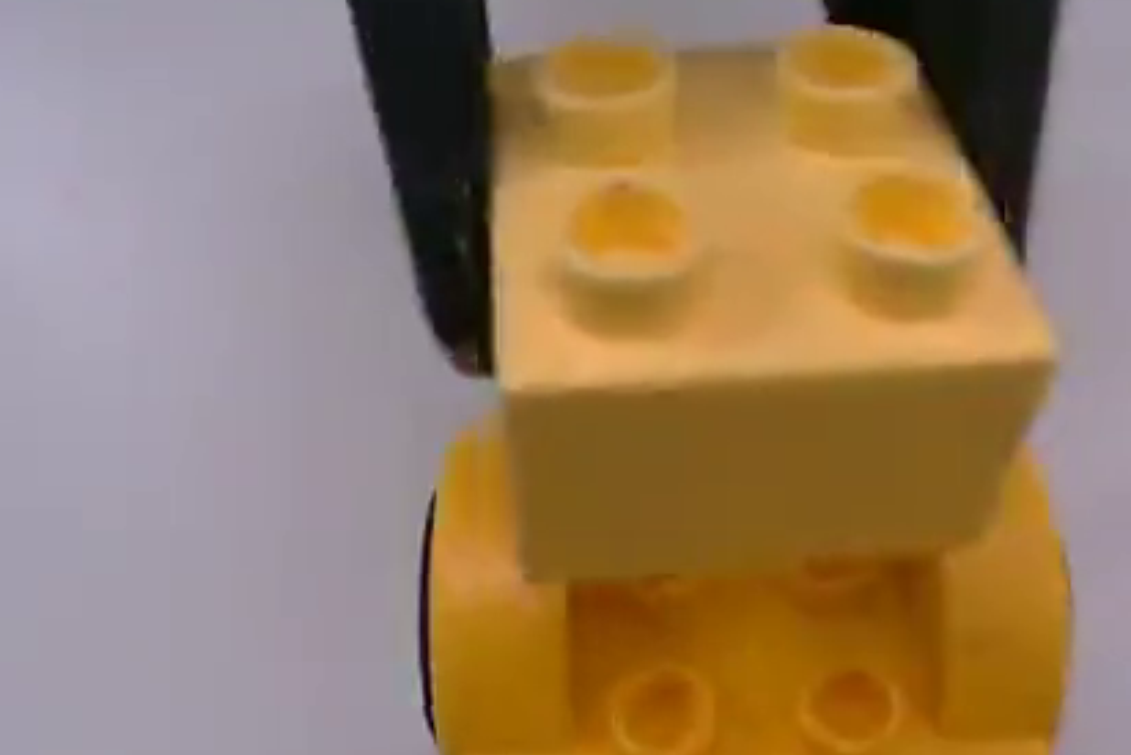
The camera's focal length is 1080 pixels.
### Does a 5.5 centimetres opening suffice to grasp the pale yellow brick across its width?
yes

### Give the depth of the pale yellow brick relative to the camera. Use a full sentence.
Seen from the camera, the pale yellow brick lies at a depth of 6.4 centimetres.

